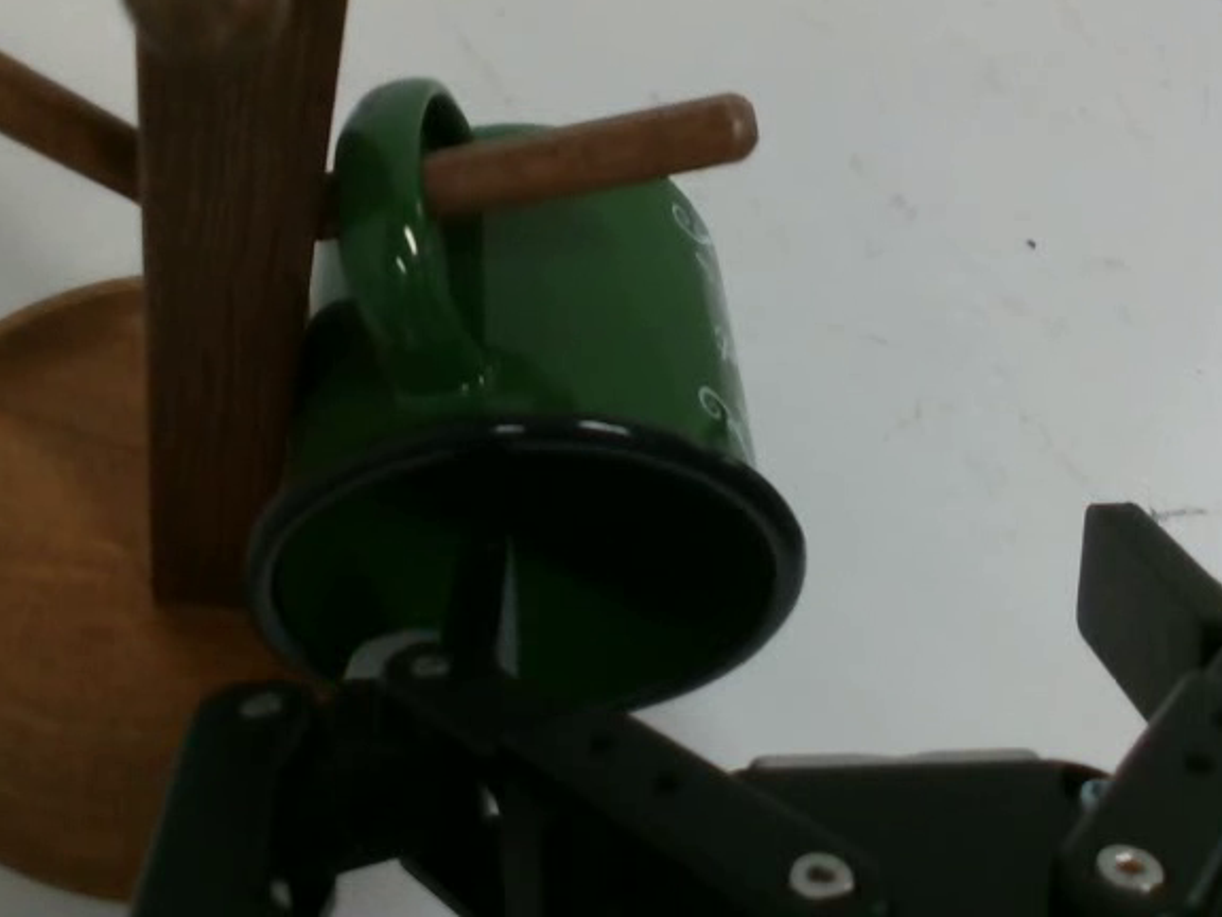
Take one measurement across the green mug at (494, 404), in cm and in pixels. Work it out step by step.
Real size ≈ 7.4 cm
Endpoints: (304, 363), (750, 460)
Apparent size = √((750 − 304)² + (460 − 363)²) = 456 px
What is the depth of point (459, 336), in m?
0.18
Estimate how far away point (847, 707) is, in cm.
31.8
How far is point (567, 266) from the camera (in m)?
0.20
